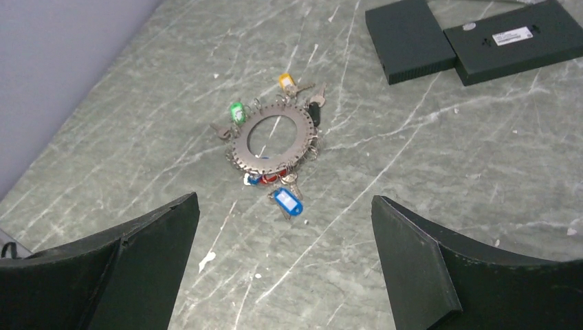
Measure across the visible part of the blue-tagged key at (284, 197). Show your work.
Physical span: about 5.0 cm
Endpoints: (276, 189), (300, 213)
Span in pixels = sqrt((300 - 276)^2 + (213 - 189)^2) = 34 px
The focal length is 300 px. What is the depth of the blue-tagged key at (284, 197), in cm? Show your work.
Distance = focal length * physical span / span in pixels = 300 * 5.0 / 34 = 44.1 cm
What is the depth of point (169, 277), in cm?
11.5
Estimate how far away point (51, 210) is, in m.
0.553
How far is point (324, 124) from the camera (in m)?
0.474
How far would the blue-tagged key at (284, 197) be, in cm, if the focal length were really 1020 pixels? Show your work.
Distance = focal length * physical span / span in pixels = 1020 * 5.0 / 34 = 150.0 cm
